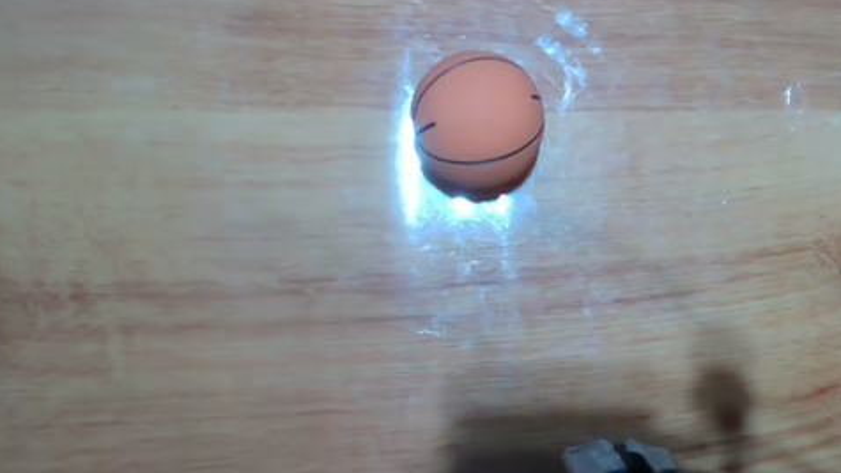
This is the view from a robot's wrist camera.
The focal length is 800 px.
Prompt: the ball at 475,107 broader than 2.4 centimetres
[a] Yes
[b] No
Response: [a]

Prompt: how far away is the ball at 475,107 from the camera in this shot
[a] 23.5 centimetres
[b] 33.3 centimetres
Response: [b]

